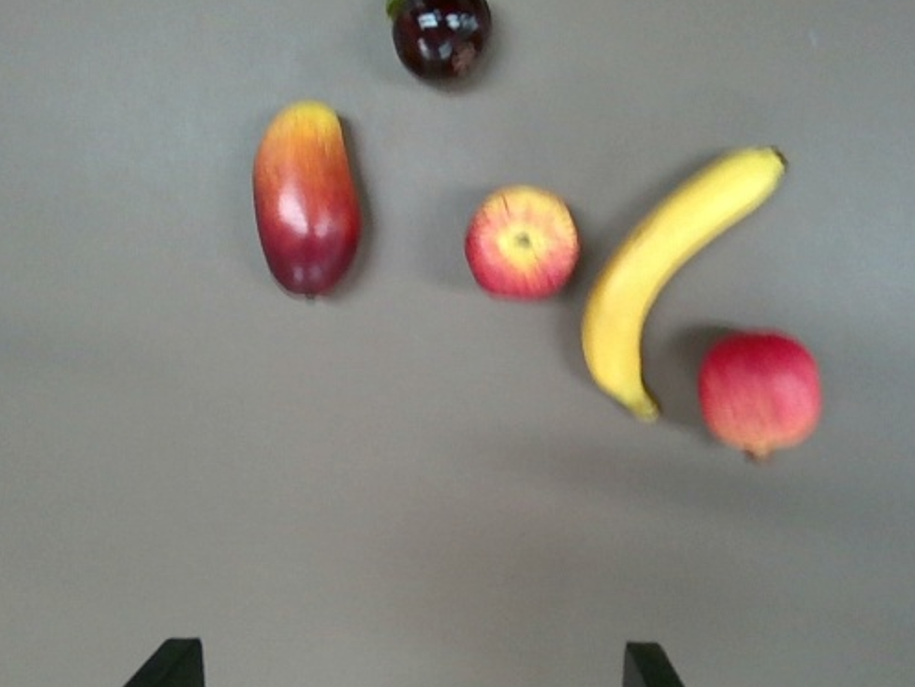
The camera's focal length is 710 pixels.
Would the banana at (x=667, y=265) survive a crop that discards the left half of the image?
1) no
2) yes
2) yes
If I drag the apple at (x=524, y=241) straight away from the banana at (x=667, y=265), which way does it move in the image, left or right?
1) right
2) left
2) left
